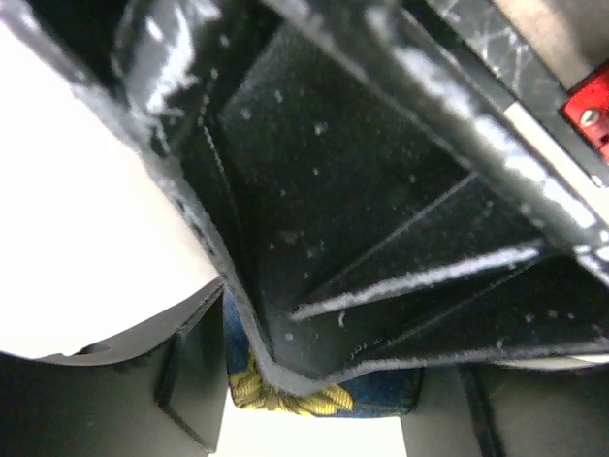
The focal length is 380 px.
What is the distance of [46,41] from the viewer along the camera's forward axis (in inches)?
1.11

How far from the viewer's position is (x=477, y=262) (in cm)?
4.6

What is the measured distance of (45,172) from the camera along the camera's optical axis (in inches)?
5.71

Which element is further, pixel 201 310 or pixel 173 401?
pixel 201 310

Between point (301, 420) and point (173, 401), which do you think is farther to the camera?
point (301, 420)

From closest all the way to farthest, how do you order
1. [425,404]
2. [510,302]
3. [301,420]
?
1. [510,302]
2. [425,404]
3. [301,420]

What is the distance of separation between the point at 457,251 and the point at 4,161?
0.550 ft

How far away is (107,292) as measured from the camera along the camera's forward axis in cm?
16.0

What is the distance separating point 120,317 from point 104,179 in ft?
0.197

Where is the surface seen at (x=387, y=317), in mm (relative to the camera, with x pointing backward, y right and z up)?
(-72, 16, -17)

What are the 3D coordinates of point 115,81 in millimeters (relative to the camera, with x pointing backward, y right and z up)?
(-32, -16, 12)

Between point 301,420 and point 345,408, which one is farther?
point 301,420

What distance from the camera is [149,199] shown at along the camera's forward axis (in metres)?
0.147

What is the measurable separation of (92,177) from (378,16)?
0.488ft

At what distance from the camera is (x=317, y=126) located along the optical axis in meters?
0.045

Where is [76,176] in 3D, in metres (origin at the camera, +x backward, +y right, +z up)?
(-0.145, -0.088, 0.020)

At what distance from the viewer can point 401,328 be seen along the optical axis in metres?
0.073

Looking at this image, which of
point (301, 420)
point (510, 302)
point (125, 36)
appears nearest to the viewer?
point (125, 36)

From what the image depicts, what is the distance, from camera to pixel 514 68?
0.046 m

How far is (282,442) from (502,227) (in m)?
0.175

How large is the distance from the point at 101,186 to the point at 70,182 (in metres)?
0.012

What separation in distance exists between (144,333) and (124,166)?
81mm

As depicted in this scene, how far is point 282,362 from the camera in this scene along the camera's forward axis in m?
0.087
